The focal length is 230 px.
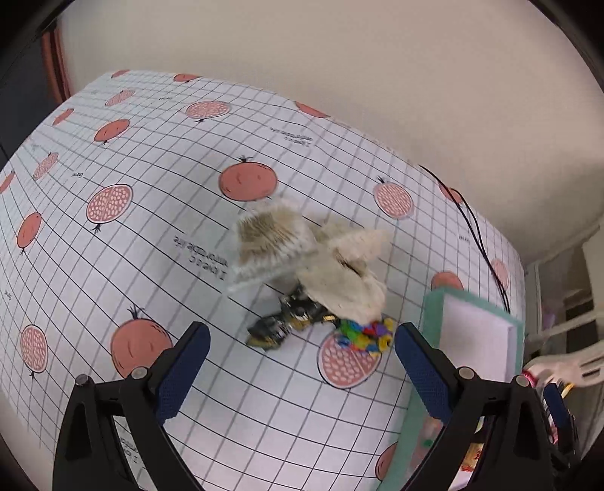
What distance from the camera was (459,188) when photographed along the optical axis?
378mm

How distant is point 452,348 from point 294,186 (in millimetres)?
299

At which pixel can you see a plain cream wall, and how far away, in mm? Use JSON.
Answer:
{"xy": [339, 68], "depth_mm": 278}

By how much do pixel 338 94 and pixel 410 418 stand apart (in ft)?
1.586

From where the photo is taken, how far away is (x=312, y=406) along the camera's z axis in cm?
19.1

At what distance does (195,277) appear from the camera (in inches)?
8.40

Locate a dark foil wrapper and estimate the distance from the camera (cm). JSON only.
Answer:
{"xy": [286, 321], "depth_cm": 18.6}

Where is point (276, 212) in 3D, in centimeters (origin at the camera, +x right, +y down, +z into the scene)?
(-2.2, -4.5, 21.0)

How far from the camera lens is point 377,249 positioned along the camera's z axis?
20.8 centimetres

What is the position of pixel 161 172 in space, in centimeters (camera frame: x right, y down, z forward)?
(-18.2, -11.6, 24.7)

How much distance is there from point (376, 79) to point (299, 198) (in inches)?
9.87

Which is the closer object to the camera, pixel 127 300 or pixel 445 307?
pixel 127 300

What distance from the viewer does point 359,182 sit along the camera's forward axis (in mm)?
316

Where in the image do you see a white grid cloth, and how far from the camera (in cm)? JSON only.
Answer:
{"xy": [113, 264], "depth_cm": 18.8}

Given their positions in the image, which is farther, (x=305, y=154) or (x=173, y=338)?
(x=305, y=154)

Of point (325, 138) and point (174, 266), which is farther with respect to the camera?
point (325, 138)

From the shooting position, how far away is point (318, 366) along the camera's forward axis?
0.683ft

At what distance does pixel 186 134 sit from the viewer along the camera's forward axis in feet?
0.917

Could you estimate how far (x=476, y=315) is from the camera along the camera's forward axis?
273 mm

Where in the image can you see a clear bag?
(270, 241)

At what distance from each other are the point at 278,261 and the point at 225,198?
0.395 feet

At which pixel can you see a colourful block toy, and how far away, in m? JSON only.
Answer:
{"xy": [364, 334], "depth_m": 0.195}
